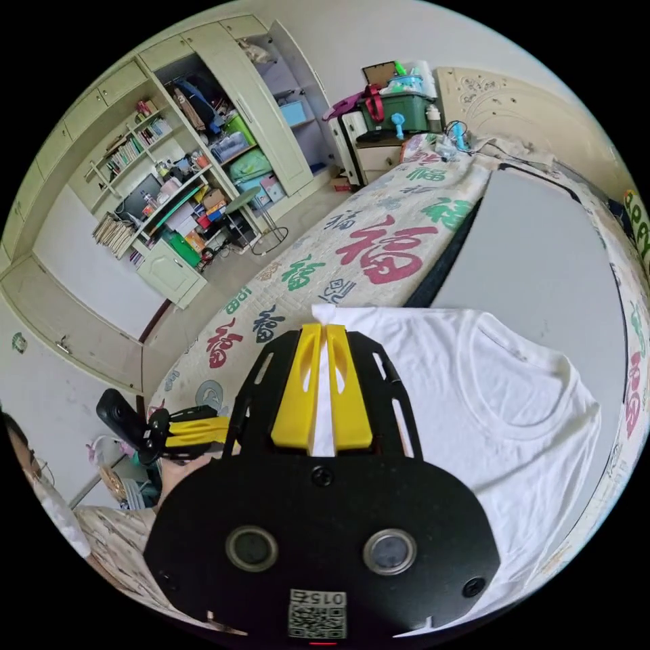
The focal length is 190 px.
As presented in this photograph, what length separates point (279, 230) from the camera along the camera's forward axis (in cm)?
253.3

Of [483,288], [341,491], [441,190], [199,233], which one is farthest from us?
[199,233]

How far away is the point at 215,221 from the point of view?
2.470 meters

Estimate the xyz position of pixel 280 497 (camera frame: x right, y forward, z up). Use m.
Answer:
(-0.012, 0.040, -0.045)

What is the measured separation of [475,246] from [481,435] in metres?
0.492

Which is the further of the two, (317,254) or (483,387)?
(317,254)

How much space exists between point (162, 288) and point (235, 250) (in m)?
1.280

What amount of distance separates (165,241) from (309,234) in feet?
8.326

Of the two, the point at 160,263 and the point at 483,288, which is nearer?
the point at 483,288

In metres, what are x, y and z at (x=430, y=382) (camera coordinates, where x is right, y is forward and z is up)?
(0.196, 0.319, -0.094)

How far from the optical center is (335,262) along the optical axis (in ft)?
2.057

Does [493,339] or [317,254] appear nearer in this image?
[493,339]

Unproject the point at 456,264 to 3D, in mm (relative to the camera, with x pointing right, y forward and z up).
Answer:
(346, 420, 177)

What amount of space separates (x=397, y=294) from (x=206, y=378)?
25.83 inches

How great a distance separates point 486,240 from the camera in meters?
0.418

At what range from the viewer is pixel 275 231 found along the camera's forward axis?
2575mm

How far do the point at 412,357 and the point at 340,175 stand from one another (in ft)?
10.437

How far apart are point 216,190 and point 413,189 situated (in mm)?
2743

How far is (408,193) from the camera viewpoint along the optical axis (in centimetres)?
71.3

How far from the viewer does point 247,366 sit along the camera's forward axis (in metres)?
0.534

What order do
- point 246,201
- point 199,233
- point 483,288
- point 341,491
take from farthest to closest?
point 199,233 → point 246,201 → point 483,288 → point 341,491

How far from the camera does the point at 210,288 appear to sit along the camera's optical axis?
2500 millimetres

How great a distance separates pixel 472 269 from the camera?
1.293ft
